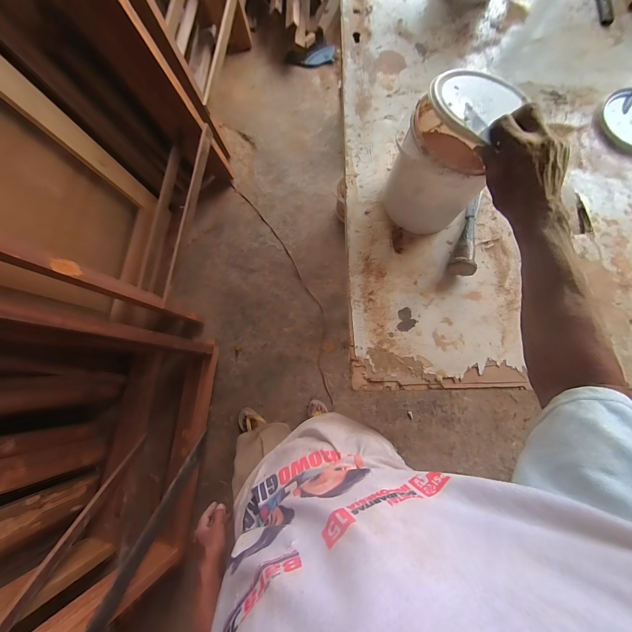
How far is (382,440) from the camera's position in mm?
541

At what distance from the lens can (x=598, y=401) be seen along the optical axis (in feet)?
0.91

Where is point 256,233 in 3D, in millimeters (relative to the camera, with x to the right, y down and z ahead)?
(-336, -463, 1516)

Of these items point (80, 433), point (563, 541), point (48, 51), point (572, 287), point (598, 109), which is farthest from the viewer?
point (80, 433)

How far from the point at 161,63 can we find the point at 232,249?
0.76m

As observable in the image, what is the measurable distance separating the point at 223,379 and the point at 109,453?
1.924 ft

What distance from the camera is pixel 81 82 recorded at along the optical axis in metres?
0.96

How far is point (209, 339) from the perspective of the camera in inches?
53.28

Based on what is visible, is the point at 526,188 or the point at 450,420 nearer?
the point at 526,188

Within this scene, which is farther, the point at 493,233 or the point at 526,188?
the point at 493,233

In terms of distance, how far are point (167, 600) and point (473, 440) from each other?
150.6 cm

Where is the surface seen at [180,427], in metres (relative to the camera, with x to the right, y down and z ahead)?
(-0.615, 0.505, 1.227)

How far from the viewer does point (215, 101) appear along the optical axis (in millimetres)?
1717

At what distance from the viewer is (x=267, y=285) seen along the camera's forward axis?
1.43 meters

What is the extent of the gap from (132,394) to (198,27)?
2120 mm

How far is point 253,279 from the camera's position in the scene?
1.45 metres

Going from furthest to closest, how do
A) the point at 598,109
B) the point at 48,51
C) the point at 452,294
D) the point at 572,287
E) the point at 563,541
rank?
1. the point at 48,51
2. the point at 598,109
3. the point at 452,294
4. the point at 572,287
5. the point at 563,541

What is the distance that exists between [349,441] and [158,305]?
923mm

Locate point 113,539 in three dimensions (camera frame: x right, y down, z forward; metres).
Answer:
(-0.850, 0.939, 1.131)

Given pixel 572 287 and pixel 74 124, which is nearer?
pixel 572 287

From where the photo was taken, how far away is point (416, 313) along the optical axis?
0.55 meters

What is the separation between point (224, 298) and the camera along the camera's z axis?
1430 mm

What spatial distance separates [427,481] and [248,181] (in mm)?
1673
